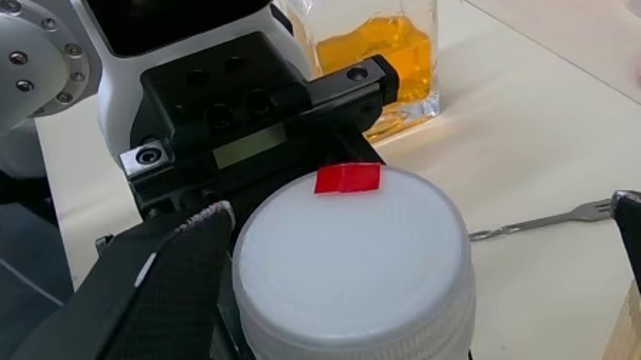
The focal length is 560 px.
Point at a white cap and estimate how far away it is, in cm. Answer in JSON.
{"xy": [353, 249], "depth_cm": 9.0}
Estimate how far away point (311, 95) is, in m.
0.143
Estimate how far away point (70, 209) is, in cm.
37.8
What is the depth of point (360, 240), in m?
0.091
